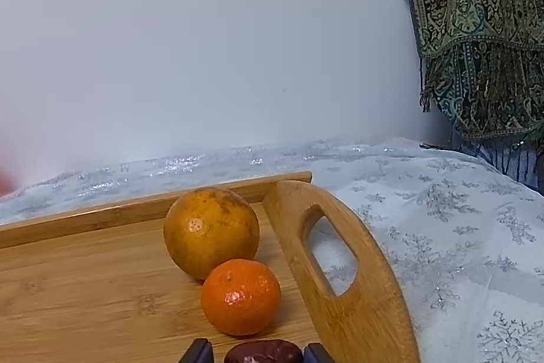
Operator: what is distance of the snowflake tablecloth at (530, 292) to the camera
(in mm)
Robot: 216 mm
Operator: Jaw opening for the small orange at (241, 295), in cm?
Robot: 3.6 cm
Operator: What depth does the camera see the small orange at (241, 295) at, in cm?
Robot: 18.9 cm
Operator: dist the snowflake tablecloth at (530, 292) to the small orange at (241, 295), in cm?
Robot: 16.5 cm
